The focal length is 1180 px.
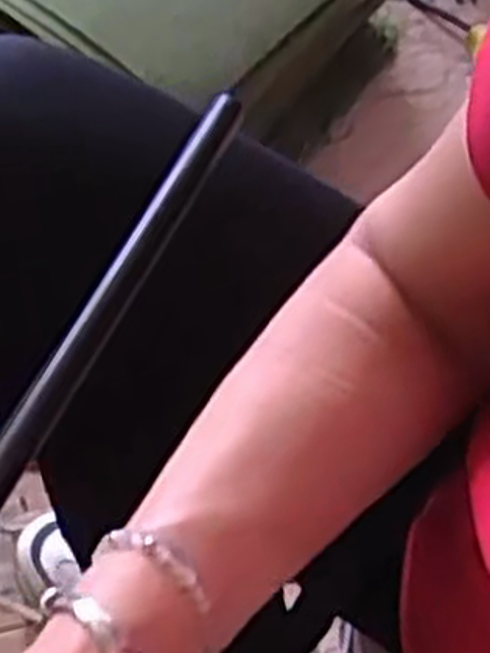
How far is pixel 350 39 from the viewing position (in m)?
1.109

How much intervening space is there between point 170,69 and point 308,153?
7.81 inches

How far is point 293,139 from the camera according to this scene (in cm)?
106.4

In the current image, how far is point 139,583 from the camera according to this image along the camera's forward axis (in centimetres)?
37.0

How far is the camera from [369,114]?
1114 millimetres

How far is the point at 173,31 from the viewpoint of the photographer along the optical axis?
95.1cm

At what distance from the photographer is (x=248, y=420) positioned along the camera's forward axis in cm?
41.3

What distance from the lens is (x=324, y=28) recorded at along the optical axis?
1.035 metres

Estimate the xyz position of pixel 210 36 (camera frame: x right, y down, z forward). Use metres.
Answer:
(-0.028, -0.237, 0.964)

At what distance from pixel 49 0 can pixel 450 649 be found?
0.681 metres

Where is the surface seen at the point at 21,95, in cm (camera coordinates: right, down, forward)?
(-10.7, -11.0, 55.9)

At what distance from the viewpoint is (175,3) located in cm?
97.2

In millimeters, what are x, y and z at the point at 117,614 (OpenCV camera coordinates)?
(-39, 89, 361)

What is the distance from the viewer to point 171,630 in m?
0.372
